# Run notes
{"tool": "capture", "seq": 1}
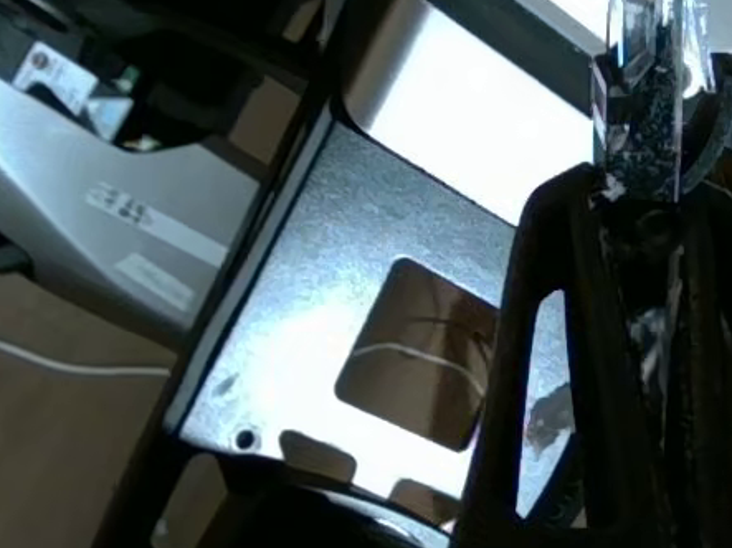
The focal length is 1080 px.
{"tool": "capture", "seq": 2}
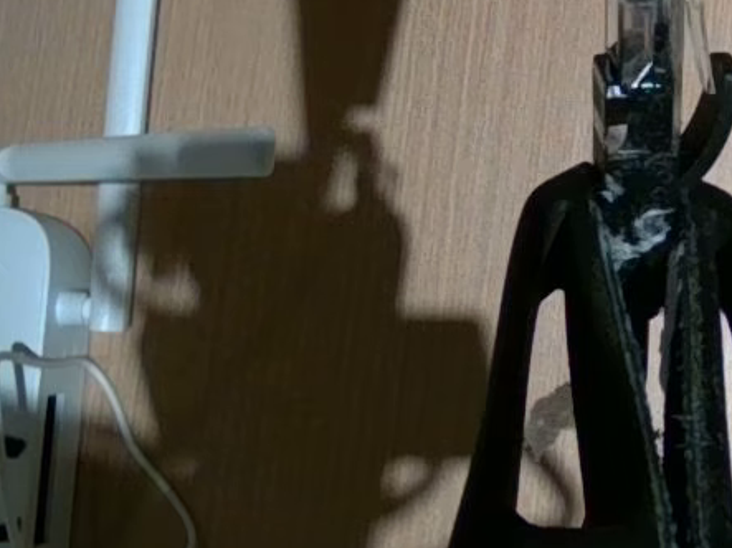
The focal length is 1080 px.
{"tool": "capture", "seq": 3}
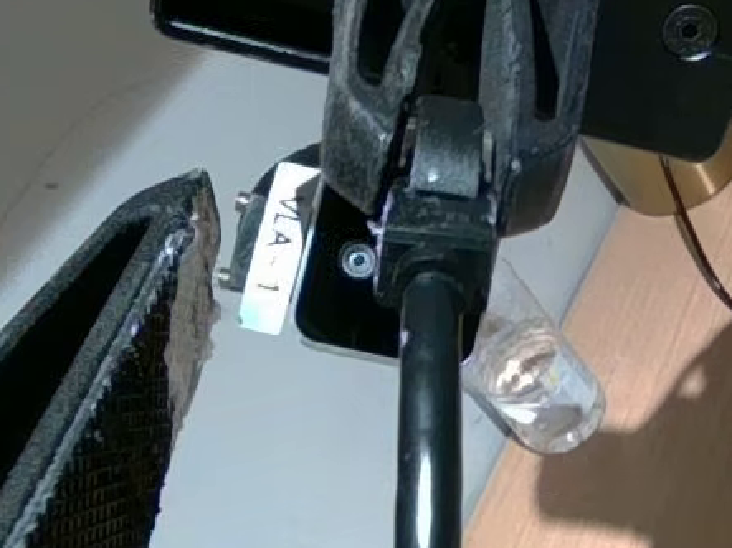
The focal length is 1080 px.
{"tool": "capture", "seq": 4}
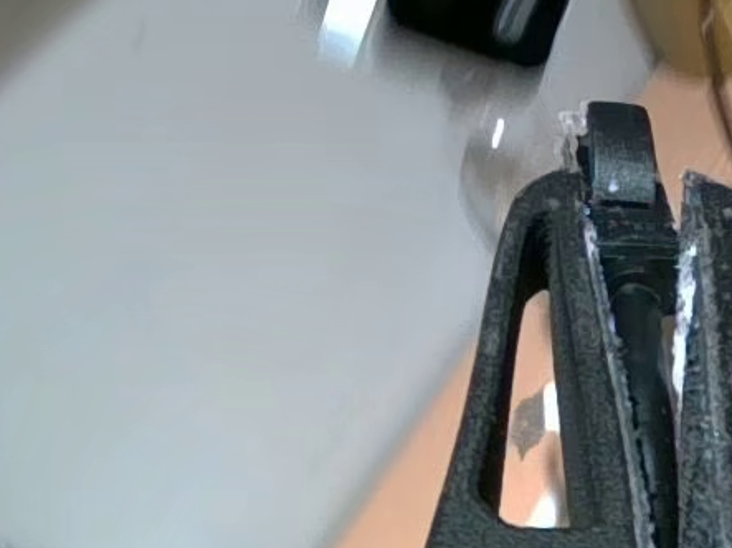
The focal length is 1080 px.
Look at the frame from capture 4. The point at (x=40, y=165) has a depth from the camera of 56.7 cm.
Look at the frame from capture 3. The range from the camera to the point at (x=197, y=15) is 20.8 cm.
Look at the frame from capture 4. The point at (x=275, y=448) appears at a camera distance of 67.4 cm.
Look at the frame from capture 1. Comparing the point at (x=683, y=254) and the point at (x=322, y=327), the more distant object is the point at (x=322, y=327).
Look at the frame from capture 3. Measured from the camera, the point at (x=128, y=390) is 10.0 cm away.
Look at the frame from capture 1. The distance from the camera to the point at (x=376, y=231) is 36.9 cm.
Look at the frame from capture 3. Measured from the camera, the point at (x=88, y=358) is 9.8 cm away.
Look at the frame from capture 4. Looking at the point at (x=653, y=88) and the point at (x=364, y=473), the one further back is the point at (x=653, y=88).
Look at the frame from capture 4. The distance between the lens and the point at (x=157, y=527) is 63.6 cm.
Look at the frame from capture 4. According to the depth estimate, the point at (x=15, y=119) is 55.6 cm from the camera.
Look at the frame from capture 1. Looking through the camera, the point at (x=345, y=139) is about 36.0 cm away.
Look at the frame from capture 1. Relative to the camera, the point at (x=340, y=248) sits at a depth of 36.5 cm.
